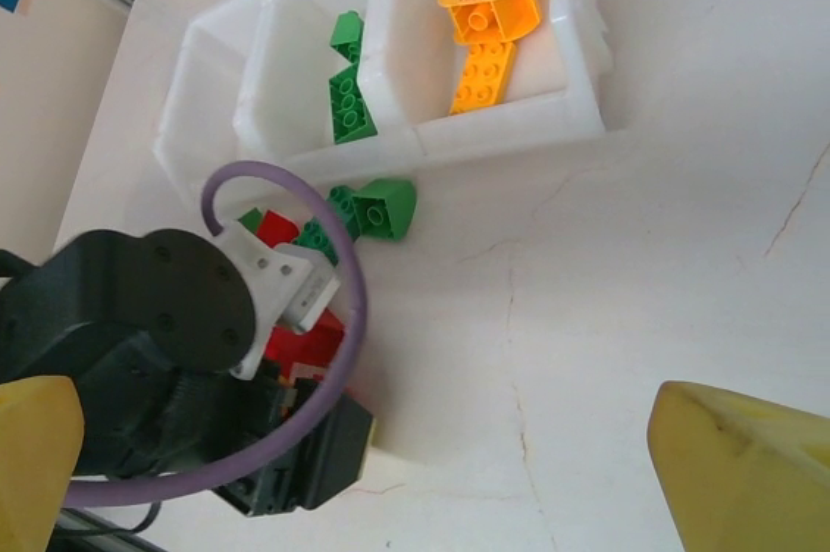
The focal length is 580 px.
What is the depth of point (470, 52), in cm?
38.7
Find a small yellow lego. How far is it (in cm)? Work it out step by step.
Position in the image: (492, 6)
Edge pixels: (449, 15), (536, 0)
Size in pixels = sqrt((536 - 449)^2 + (15 - 0)^2) = 88 px
True size: about 5.5 cm
Depth = focal length * true size / size in pixels = 580 * 5.5 / 88 = 36.2 cm
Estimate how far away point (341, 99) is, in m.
0.453
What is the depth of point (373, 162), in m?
0.384
